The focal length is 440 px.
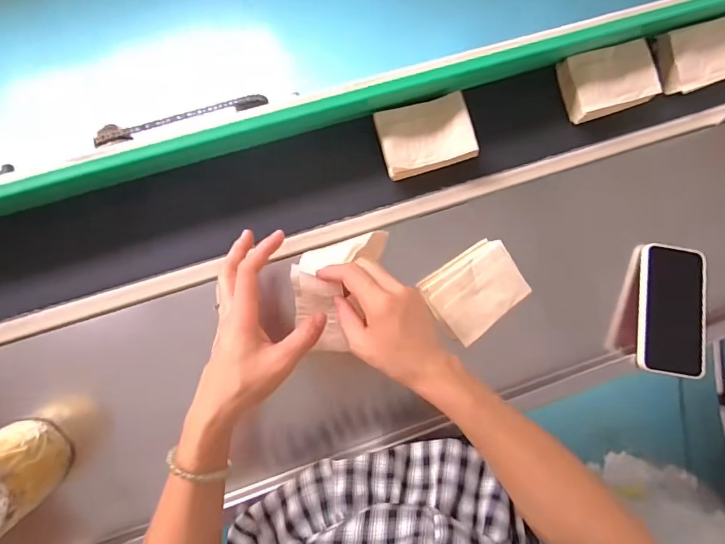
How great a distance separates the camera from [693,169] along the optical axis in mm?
724

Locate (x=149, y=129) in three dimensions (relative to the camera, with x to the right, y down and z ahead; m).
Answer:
(-0.258, -0.173, 0.545)

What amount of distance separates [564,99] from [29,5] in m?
1.698

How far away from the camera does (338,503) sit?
15.51 inches

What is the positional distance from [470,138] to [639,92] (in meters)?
0.219

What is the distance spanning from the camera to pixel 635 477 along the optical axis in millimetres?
1403

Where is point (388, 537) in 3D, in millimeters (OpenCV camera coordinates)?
(20, 194, 321)

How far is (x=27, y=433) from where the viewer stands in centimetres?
44.6

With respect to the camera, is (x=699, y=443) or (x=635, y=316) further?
(x=699, y=443)

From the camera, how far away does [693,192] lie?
29.04 inches

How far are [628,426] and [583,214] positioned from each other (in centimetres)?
93.4

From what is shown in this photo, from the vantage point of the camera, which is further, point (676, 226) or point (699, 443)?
point (699, 443)

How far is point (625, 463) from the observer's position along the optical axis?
141.9 cm

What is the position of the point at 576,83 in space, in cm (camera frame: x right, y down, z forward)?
(24.7, -21.8, 49.7)

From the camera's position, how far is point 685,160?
28.89 inches

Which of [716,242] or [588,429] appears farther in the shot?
[588,429]

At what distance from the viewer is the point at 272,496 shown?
16.68 inches

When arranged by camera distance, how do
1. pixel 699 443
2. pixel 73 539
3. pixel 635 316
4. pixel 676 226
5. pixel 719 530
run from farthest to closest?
1. pixel 699 443
2. pixel 719 530
3. pixel 676 226
4. pixel 73 539
5. pixel 635 316

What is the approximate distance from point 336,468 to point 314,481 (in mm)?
25

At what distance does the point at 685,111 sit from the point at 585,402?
121.3cm

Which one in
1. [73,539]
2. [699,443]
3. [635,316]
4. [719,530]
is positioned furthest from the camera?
[699,443]

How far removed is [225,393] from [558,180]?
917 mm

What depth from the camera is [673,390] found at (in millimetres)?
1466
